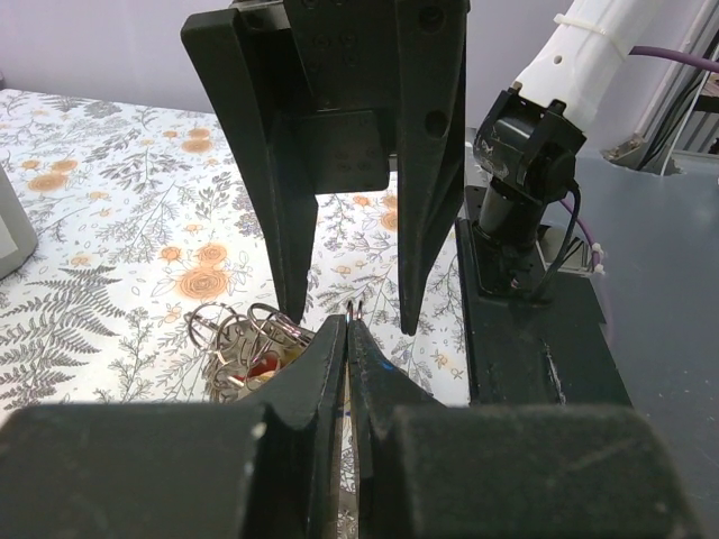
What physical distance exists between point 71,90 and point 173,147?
29.3 centimetres

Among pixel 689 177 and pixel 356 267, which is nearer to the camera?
pixel 356 267

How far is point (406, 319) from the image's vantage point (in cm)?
17.3

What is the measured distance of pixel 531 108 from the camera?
37.7 cm

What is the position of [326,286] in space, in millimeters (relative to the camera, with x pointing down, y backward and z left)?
(12, -406, 22)

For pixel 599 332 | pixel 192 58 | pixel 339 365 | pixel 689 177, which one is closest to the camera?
pixel 339 365

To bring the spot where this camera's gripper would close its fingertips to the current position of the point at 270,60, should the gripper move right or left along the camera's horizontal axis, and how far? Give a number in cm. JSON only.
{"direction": "left", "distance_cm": 2.9}

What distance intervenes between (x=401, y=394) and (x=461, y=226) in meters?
0.435

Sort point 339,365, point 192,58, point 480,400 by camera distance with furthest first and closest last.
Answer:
point 480,400 > point 192,58 > point 339,365

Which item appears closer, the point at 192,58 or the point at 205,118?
the point at 192,58

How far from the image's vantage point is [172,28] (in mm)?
645

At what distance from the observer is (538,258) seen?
0.454 m

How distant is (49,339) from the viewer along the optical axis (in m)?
0.336

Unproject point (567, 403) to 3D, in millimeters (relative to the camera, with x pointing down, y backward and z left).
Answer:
(98, -328, -163)

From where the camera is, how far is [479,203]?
0.526m

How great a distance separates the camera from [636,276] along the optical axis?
453 mm

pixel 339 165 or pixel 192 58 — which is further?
pixel 339 165

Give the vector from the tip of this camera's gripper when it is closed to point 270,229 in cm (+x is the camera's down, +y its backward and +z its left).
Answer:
(-3.5, -2.6, 3.1)

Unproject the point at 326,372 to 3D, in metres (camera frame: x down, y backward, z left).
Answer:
(0.021, -0.095, 0.005)

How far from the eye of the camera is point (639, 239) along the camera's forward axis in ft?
1.662

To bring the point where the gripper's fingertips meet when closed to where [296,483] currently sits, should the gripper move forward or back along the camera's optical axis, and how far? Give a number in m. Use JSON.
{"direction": "back", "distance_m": 0.103}

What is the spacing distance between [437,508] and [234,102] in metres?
0.157

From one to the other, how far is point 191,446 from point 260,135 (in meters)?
0.147

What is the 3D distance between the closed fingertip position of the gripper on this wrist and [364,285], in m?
0.261

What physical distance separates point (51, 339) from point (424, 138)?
1.086ft

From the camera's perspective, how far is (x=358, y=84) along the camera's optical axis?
169mm

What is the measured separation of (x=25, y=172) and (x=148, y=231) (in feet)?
0.682
